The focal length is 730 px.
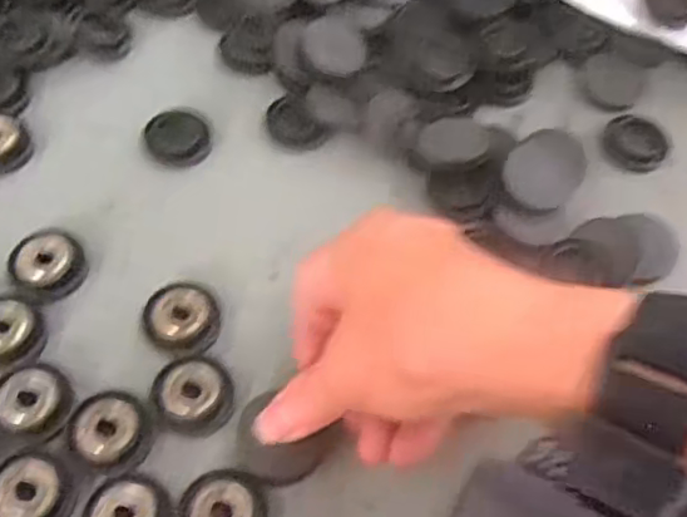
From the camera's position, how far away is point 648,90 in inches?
14.84

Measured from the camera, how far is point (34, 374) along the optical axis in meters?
0.282

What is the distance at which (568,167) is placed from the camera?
338 millimetres

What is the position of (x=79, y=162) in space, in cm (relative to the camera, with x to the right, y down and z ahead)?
(-12.6, -4.6, 34.8)

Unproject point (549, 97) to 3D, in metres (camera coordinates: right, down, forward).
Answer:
(0.107, -0.083, 0.379)

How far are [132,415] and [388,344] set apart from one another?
0.396 feet

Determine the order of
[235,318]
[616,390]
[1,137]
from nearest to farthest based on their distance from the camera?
[616,390], [235,318], [1,137]

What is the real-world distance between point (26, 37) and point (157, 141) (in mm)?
96

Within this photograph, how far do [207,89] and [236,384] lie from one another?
0.160 m

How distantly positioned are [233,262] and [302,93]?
0.093 metres

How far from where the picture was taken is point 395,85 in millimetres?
365

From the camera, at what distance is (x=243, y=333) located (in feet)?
1.016

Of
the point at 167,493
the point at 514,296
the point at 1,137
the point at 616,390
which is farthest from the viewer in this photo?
the point at 1,137

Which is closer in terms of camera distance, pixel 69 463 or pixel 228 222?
pixel 69 463

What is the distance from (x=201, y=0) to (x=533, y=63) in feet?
0.593

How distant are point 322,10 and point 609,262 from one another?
0.635 feet

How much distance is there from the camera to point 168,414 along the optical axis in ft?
0.921

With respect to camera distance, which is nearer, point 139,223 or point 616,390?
point 616,390

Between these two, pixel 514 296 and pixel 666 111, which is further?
pixel 666 111

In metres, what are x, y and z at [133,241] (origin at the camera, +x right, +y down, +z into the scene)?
(-0.094, -0.008, 0.329)

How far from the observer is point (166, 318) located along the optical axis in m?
0.302

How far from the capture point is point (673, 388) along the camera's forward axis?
0.170 metres

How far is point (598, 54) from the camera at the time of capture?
38.3 cm
